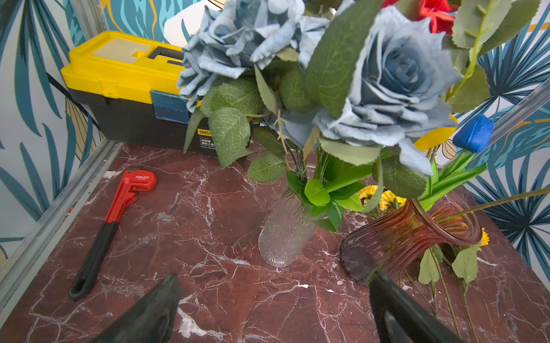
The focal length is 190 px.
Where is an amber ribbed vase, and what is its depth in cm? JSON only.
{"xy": [388, 243], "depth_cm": 32.1}
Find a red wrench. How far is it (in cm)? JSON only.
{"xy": [138, 180], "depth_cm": 38.8}
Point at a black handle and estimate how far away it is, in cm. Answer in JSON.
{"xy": [83, 283], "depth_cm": 28.0}
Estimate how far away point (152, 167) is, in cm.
44.0
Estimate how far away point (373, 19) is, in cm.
6.3
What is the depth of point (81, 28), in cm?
39.8
